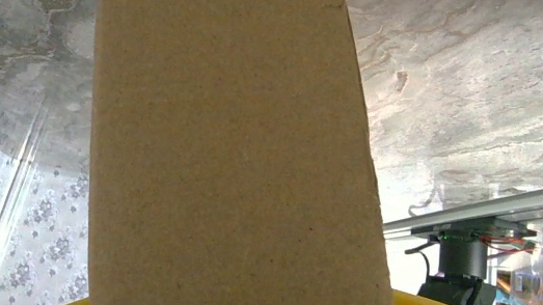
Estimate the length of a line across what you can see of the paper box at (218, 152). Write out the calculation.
True size ~ 5.0 cm
Edges: (90, 152), (370, 152)
Size in pixels = 370 - 90 = 280 px
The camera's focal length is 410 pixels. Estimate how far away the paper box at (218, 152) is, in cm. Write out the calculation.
Depth = focal length * true size / size in pixels = 410 * 5.0 / 280 = 7.3 cm
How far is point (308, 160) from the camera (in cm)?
7.1
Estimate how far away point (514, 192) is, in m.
0.390
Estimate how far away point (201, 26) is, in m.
0.077
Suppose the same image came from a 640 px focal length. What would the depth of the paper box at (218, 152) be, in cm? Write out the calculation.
Depth = focal length * true size / size in pixels = 640 * 5.0 / 280 = 11.4 cm
